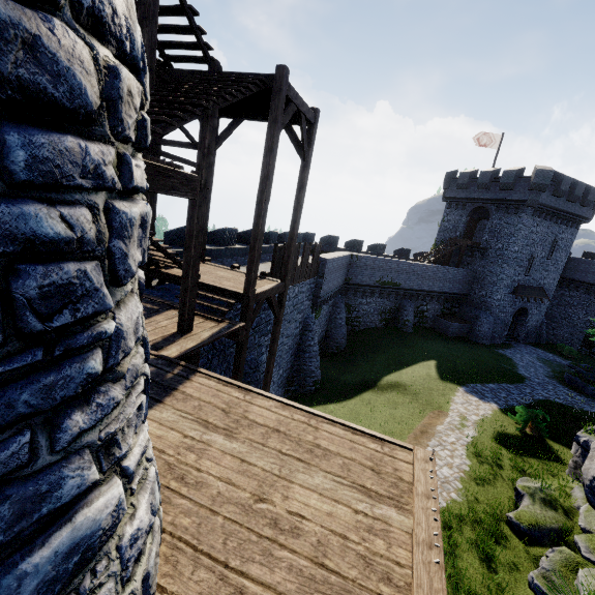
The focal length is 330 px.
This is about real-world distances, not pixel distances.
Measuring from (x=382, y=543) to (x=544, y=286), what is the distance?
42919mm

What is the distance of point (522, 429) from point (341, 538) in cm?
1878

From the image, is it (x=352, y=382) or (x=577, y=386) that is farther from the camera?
(x=577, y=386)

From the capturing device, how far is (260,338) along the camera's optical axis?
48.7 feet

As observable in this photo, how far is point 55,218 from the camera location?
1.46m

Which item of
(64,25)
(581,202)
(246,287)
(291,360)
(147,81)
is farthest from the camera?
(581,202)

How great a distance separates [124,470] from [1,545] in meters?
0.76

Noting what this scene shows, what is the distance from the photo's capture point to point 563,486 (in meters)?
12.6

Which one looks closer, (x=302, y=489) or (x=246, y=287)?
(x=302, y=489)

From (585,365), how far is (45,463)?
114 ft

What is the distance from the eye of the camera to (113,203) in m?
1.84

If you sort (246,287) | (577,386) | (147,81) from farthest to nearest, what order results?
(577,386), (246,287), (147,81)

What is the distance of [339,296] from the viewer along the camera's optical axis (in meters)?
29.4

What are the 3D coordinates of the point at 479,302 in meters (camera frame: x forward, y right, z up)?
(35.68, 19.38, -0.66)

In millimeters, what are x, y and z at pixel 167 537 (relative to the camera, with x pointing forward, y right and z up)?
(3024, -1238, -2282)

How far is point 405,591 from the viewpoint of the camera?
2964mm

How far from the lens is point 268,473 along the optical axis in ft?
13.2

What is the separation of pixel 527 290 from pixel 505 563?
3252 cm

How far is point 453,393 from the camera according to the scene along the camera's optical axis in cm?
2107

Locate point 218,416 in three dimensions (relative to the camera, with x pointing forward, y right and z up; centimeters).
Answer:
(496, -120, -183)

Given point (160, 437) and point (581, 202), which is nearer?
point (160, 437)

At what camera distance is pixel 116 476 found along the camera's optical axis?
2.21 meters

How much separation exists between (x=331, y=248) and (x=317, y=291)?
11.6 m
